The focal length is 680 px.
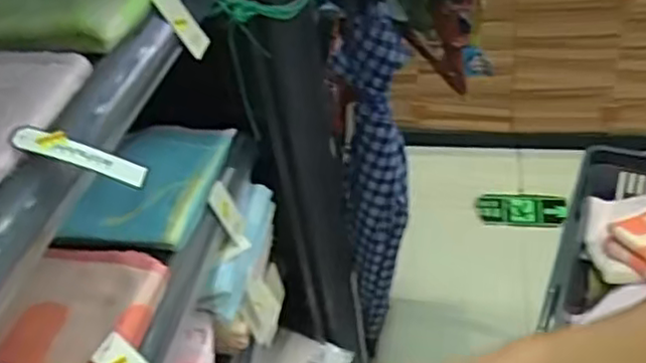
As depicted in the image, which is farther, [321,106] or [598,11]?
[598,11]

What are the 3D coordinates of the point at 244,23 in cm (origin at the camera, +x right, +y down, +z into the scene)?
(-9.2, -18.5, 78.2)

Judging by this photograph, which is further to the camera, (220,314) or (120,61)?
(220,314)

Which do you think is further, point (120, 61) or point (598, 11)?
point (598, 11)

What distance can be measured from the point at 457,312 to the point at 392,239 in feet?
2.805

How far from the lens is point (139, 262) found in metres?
0.732

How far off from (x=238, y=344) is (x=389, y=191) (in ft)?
1.172

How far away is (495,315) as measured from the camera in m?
1.958

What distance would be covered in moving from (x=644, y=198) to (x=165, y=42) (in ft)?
2.839

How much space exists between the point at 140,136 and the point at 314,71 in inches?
11.36

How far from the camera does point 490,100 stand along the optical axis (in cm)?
239.5

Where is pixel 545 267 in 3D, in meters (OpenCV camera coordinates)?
(0.670, 0.257, 2.044)

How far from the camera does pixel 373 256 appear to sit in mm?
1237

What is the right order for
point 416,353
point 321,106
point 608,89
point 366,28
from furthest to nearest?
point 608,89 > point 416,353 > point 321,106 > point 366,28

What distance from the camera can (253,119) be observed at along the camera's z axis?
902mm

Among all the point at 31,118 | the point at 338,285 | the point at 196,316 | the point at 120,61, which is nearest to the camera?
the point at 31,118

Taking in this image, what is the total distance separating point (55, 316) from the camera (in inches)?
27.00

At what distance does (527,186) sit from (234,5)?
1.786 m

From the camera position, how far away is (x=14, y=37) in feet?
1.986

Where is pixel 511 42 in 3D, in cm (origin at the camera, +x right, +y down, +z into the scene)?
(62.4, -45.8, 218.5)

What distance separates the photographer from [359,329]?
4.474ft

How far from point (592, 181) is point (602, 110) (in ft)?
4.243

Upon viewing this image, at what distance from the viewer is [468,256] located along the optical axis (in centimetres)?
209.7
